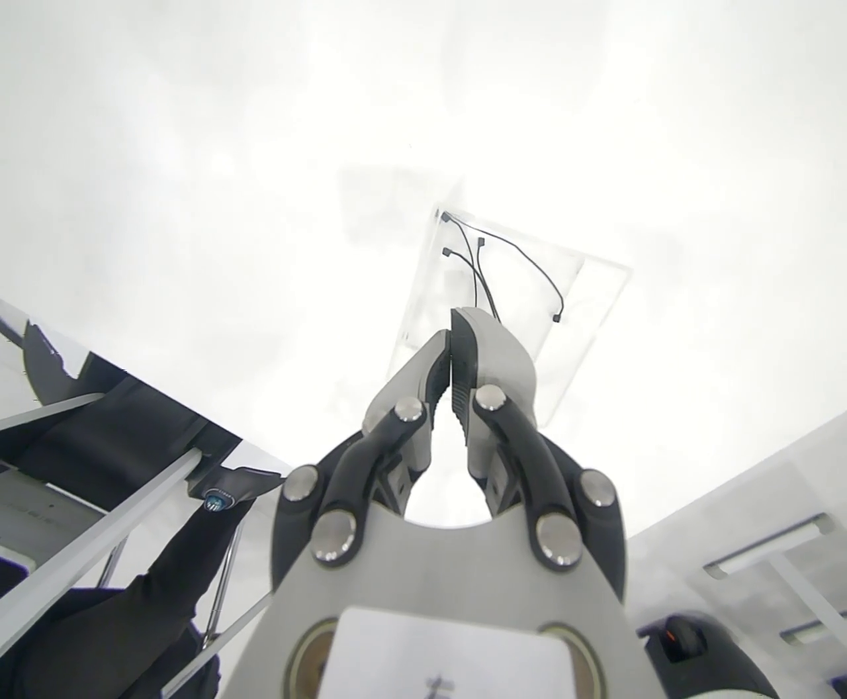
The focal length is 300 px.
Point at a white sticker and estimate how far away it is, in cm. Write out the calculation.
Pixel: (384, 654)
Edges: (330, 652), (569, 652)
Span in pixels = 569 - 330 = 239 px
True span: about 3.5 cm
Distance from the camera = focal length * true span / span in pixels = 300 * 3.5 / 239 = 4.4 cm
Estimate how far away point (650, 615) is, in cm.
138.1
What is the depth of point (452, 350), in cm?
11.9
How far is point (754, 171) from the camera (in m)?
0.15
